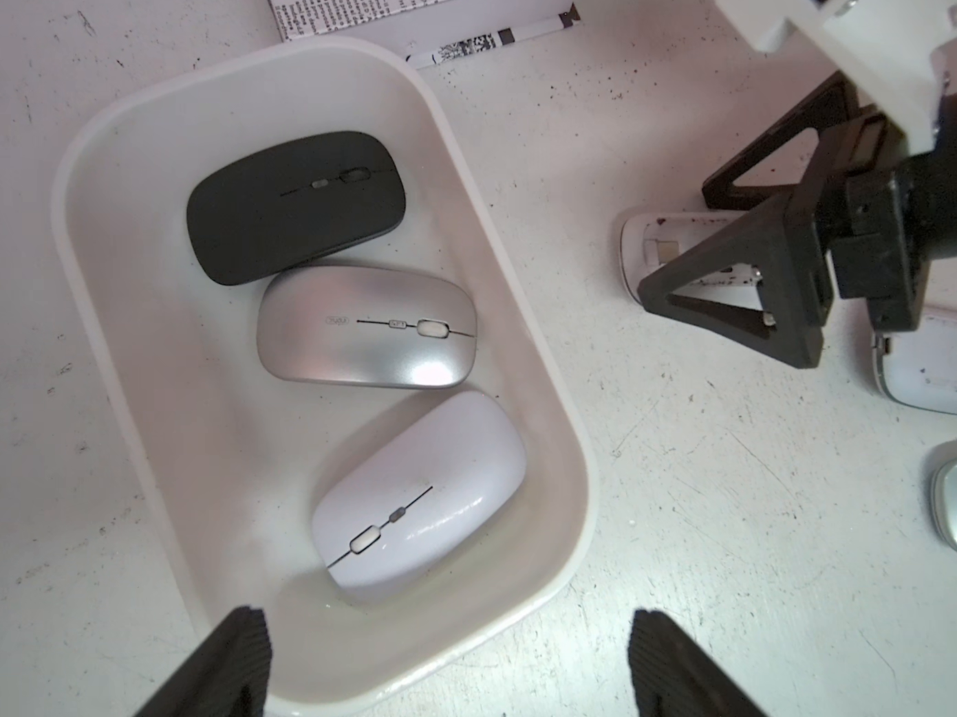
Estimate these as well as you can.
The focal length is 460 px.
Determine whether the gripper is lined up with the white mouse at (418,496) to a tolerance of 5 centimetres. no
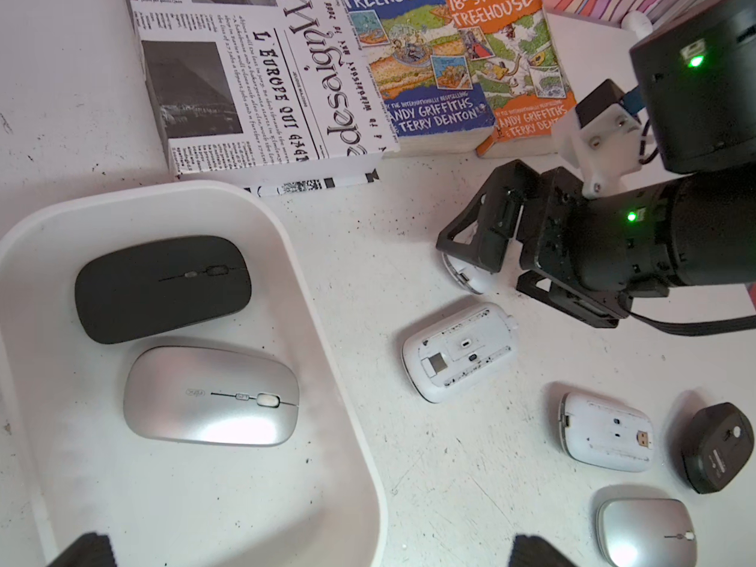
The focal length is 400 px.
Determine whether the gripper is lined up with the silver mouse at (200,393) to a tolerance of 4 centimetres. no
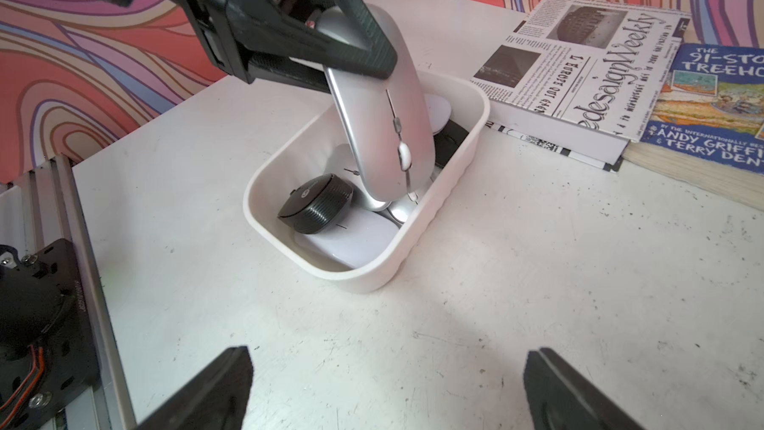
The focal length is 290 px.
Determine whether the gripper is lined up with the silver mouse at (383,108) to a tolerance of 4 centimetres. no
